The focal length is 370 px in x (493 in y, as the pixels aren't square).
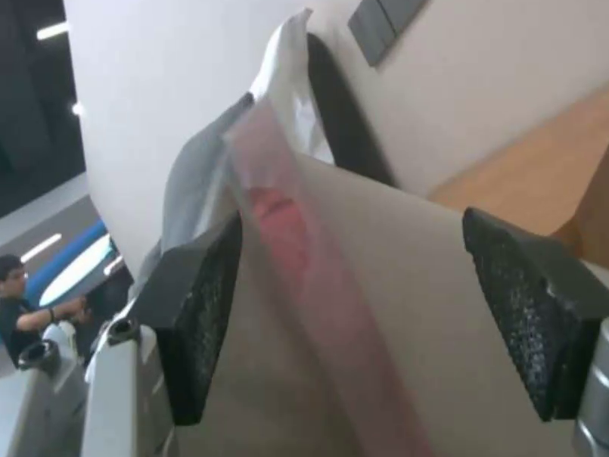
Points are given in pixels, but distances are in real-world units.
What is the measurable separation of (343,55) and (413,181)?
259 millimetres

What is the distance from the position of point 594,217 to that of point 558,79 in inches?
12.18

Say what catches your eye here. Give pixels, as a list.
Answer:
- trash can [403, 257]

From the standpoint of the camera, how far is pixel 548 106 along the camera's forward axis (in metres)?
0.541

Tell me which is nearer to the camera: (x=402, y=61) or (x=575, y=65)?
(x=575, y=65)

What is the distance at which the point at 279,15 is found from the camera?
0.868m

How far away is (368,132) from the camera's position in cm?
82.8

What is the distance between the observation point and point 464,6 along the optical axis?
574 mm

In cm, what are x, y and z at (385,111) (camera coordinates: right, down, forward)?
(17.4, -18.8, 77.4)

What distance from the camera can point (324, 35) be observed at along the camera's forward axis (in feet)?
2.633

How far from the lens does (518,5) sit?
0.518m

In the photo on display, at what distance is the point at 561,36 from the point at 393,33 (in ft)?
0.915

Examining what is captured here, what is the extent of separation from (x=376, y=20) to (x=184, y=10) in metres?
0.699

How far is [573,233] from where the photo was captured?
27.8cm

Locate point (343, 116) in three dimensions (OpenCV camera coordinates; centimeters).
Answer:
(9.0, -19.2, 83.3)

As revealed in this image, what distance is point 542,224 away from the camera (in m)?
0.306
